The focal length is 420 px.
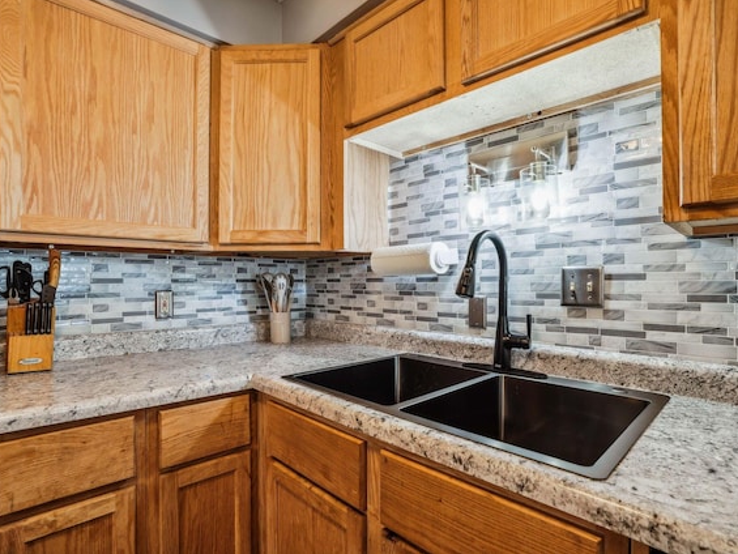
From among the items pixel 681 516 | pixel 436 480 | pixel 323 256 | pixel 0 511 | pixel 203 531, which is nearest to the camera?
pixel 681 516

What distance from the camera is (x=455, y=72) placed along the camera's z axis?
45.7 inches

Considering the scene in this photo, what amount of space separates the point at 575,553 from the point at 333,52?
1653mm

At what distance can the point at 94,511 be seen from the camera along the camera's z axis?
1036mm

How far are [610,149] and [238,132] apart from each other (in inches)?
48.9

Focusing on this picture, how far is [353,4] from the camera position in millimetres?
1587

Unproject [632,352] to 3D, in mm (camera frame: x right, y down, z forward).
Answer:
(696, 198, 1089)

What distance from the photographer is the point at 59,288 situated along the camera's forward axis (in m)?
1.50

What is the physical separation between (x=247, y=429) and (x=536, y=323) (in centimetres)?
94

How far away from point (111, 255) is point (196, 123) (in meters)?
0.59

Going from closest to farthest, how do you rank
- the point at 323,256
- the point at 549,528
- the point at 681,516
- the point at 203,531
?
1. the point at 681,516
2. the point at 549,528
3. the point at 203,531
4. the point at 323,256

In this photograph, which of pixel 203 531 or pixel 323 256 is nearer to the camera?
pixel 203 531

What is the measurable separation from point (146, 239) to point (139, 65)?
577 millimetres

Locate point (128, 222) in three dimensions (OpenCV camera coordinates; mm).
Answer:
(-786, -178, 1386)

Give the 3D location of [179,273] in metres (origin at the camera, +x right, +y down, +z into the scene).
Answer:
(-0.79, -0.01, 1.77)

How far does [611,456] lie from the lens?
65 cm

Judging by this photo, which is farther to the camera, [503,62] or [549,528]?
[503,62]

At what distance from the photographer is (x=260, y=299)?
201cm

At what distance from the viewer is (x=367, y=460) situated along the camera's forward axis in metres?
0.90

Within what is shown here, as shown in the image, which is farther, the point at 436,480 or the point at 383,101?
the point at 383,101

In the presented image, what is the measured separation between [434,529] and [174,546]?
798mm

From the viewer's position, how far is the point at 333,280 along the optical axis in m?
2.01

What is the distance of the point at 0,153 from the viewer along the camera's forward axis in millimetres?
1182
